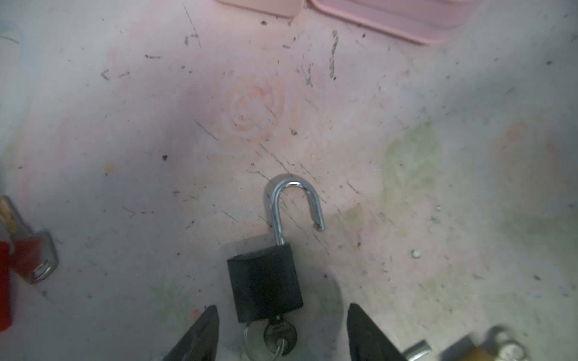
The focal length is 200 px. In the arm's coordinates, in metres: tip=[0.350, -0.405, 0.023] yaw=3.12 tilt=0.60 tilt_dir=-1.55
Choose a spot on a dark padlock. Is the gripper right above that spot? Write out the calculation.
Dark padlock: at (262, 271)
Spot straight below the gripper: (279, 314)
Offset right in the picture ~ -0.007 m
Offset up in the picture ~ 0.019 m
Picture right, in the arm's axes = (cos(yaw), sin(yaw)) = (cos(3.12), sin(3.12)) = (-1.000, 0.022)
Picture up, in the arm's axes = (-sin(yaw), cos(yaw)) = (-0.022, -1.000)
Move = offset right * picture right + offset up * picture up = -0.007 * (-1.000, 0.022) + 0.019 * (-0.022, -1.000) = (0.007, -0.019) m
Target = tip + move = (0.350, -0.405) + (0.007, -0.019) = (0.357, -0.424) m
Length of the move = sqrt(0.007**2 + (-0.019)**2) = 0.02025 m
Lined up (within 0.02 m)? 0.02025 >= 0.02, so no
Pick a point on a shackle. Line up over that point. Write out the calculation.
Shackle: at (292, 182)
Spot straight below the gripper: (279, 314)
Offset right in the picture ~ 0.008 m
Offset up in the picture ~ 0.060 m
Picture right, in the arm's axes = (cos(yaw), sin(yaw)) = (cos(3.12), sin(3.12)) = (-1.000, 0.022)
Picture up, in the arm's axes = (-sin(yaw), cos(yaw)) = (-0.022, -1.000)
Move = offset right * picture right + offset up * picture up = 0.008 * (-1.000, 0.022) + 0.060 * (-0.022, -1.000) = (-0.009, -0.060) m
Target = tip + move = (0.350, -0.405) + (-0.009, -0.060) = (0.341, -0.465) m
Length of the move = sqrt((-0.009)**2 + (-0.060)**2) = 0.061 m
Lined up before moving (within 0.02 m)? 0.061 >= 0.02, so no
